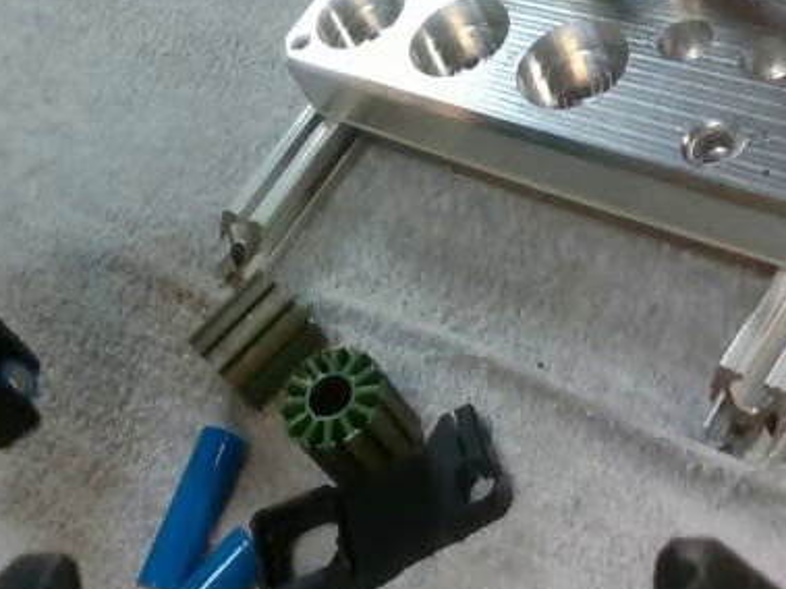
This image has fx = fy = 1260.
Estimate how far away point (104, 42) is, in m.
0.689
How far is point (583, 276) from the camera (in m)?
0.472
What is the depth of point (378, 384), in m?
0.443
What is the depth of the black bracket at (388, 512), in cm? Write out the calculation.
Real span ≈ 9.2 cm
Edges: (260, 580), (494, 458)
Span in the image = √((494 − 260)² + (580 − 458)²) = 264 px
Depth = focal length × real span / span in the image = 1260 × 9.2 / 264 = 43.9 cm
